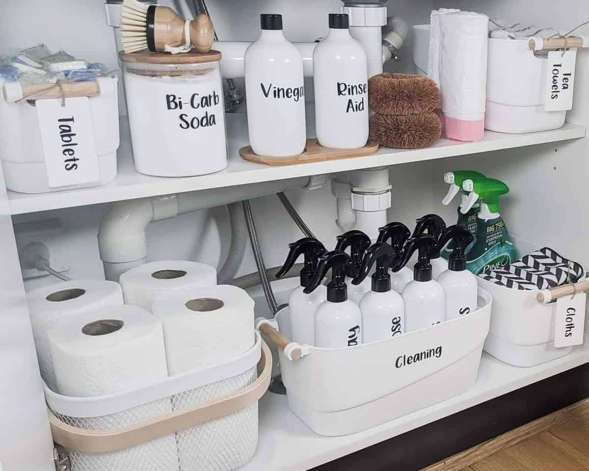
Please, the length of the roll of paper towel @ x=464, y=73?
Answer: about 19cm
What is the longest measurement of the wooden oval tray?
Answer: about 19cm
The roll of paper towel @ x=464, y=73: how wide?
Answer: about 7cm
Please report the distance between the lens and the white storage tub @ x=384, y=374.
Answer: about 126cm
